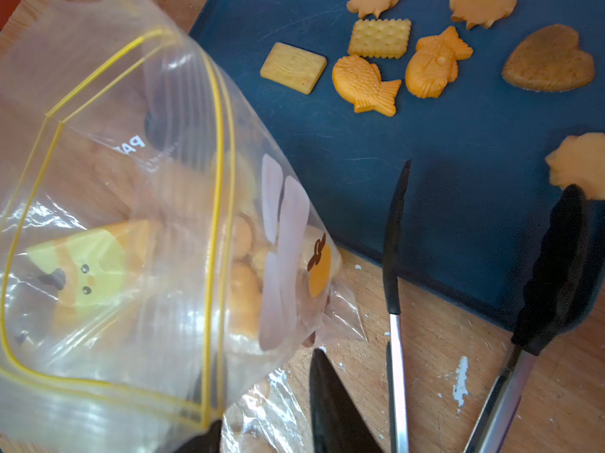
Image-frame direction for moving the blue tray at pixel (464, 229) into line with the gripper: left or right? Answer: Left
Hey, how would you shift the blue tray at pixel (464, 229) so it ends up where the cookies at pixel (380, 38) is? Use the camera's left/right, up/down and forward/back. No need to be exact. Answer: 4 centimetres to the left, 15 centimetres up and 4 centimetres forward
